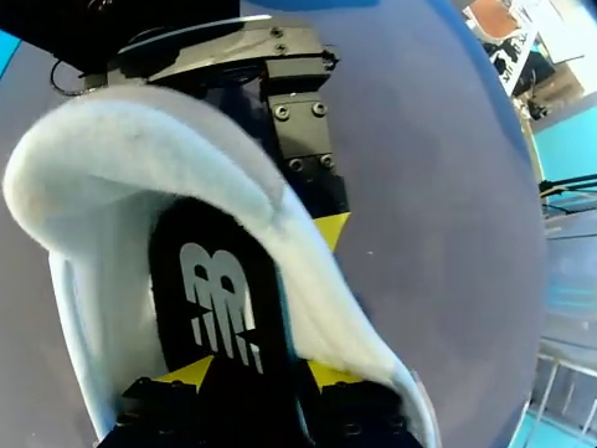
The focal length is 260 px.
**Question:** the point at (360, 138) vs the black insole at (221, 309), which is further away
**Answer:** the point at (360, 138)

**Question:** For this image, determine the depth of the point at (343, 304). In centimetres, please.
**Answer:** approx. 8 cm

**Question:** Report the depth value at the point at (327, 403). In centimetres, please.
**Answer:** approx. 7 cm

